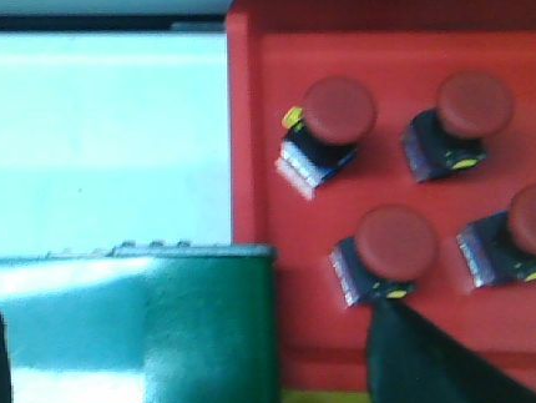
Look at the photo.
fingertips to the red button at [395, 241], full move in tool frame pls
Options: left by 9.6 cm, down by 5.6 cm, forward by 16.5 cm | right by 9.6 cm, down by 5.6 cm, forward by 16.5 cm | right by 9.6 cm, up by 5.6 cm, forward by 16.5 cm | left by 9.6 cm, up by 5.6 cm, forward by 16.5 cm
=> right by 9.6 cm, down by 5.6 cm, forward by 16.5 cm
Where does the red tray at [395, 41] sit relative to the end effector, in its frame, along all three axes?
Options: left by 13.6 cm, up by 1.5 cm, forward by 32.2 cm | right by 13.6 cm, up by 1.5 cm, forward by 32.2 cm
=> right by 13.6 cm, up by 1.5 cm, forward by 32.2 cm
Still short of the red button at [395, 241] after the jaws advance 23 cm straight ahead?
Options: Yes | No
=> No
